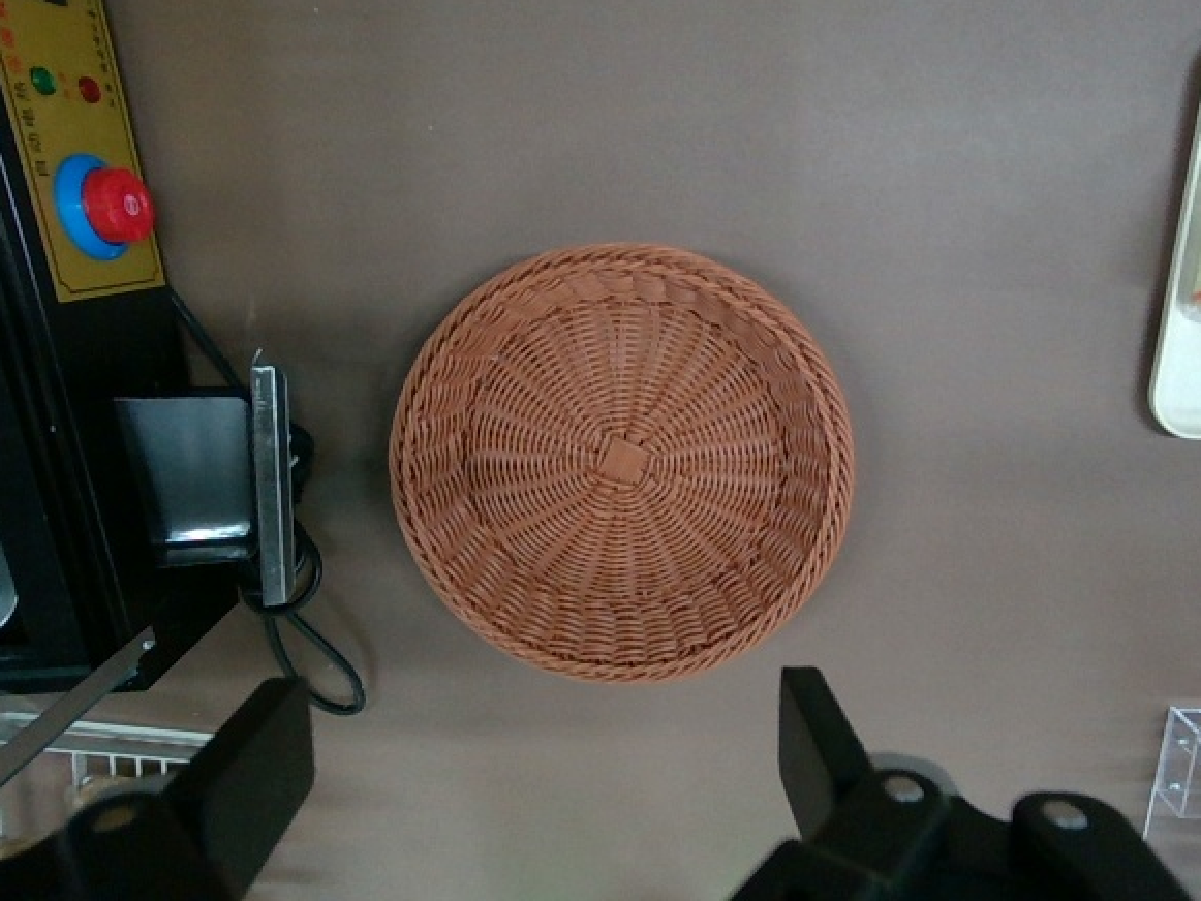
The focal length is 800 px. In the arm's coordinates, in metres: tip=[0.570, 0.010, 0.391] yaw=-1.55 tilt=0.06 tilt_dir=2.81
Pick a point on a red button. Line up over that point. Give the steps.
Red button: at (120, 207)
Where the gripper would land: (645, 371)
Offset right in the picture ≈ -0.292 m
Offset up in the picture ≈ 0.107 m
Picture right, in the arm's axes = (cos(yaw), sin(yaw)) = (cos(-1.55), sin(-1.55)) = (0.021, -1.000)
Picture up, in the arm's axes = (-sin(yaw), cos(yaw)) = (1.000, 0.021)
Move = offset right · picture right + offset up · picture up = -0.292 · (0.021, -1.000) + 0.107 · (1.000, 0.021) = (0.101, 0.294) m
New position = tip + move = (0.570, 0.010) + (0.101, 0.294) = (0.671, 0.304) m
Length of the move = √(0.101² + 0.294²) = 0.311 m
Lined up to begin with (within 0.02 m)? 0.311 ≥ 0.02, so no
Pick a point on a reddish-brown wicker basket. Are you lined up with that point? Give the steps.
Reddish-brown wicker basket: at (621, 461)
Where the gripper would land: (645, 371)
Offset right in the picture ≈ -0.017 m
Offset up in the picture ≈ -0.062 m
Picture right, in the arm's axes = (cos(yaw), sin(yaw)) = (cos(-1.55), sin(-1.55)) = (0.021, -1.000)
Picture up, in the arm's axes = (-sin(yaw), cos(yaw)) = (1.000, 0.021)
Move = offset right · picture right + offset up · picture up = -0.017 · (0.021, -1.000) + (-0.062) · (1.000, 0.021) = (-0.062, 0.016) m
New position = tip + move = (0.570, 0.010) + (-0.062, 0.016) = (0.508, 0.026) m
Length of the move = √((-0.062)² + 0.016²) = 0.064 m
Lined up (within 0.02 m)? 0.064 ≥ 0.02, so no
